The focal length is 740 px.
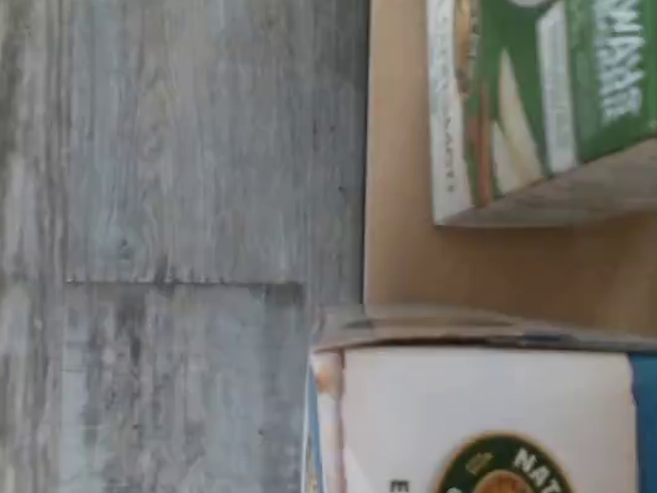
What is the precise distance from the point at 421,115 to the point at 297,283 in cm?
12.3

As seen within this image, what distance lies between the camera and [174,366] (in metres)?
0.405

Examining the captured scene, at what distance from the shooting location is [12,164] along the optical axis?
1.350 ft

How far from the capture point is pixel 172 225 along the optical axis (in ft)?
1.346

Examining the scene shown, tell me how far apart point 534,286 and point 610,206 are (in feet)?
0.353

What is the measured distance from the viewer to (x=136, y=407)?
0.403m

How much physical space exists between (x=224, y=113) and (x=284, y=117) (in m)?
0.034

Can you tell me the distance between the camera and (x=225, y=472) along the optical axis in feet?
1.319

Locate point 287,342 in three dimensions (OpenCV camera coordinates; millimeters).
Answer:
(-23, 53, 407)

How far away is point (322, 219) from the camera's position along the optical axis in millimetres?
412

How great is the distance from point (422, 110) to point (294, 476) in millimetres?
206

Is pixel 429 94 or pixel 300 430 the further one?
pixel 300 430

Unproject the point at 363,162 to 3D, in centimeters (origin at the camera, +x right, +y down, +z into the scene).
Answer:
(2.0, -4.7, 41.5)

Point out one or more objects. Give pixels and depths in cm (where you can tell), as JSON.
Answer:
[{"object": "green box", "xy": [553, 75], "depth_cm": 17.4}, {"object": "tan shelf board", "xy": [401, 246], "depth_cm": 33.4}, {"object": "held box", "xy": [493, 433]}]

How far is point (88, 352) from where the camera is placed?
405 millimetres

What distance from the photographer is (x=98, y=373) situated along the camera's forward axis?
40.4 cm

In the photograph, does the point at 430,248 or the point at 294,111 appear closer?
the point at 430,248
